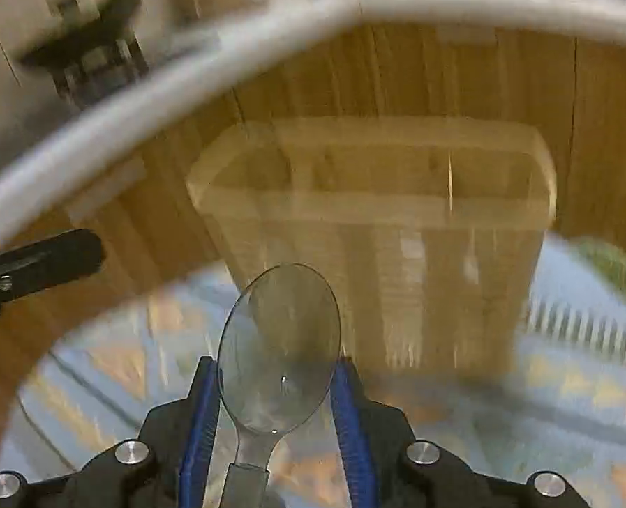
Judge whether pixel (339,256) lies more than 5 inches away from the camera.
Yes.
20 inches: is pixel (39,10) farther than that from the camera?
Yes.
What distance separates pixel (493,194) from the camera? (Unit: inches)
Roughly 9.6 inches.
Distance of pixel (130,325) relative to pixel (139,57)? (Unit: inches)
Roughly 29.0 inches.
Who is nearer to the camera, pixel (139,57) or pixel (225,239)?
Pixel (225,239).
Estimate how far from the lens pixel (130,325) is. (Unit: inches)
Roughly 14.6 inches.
Judging from the image, how far is pixel (339,256) from pixel (225,239)? (Unit: inches)
Roughly 2.8 inches.
does pixel (47,410) sit further than 20 inches away from the lens
No.
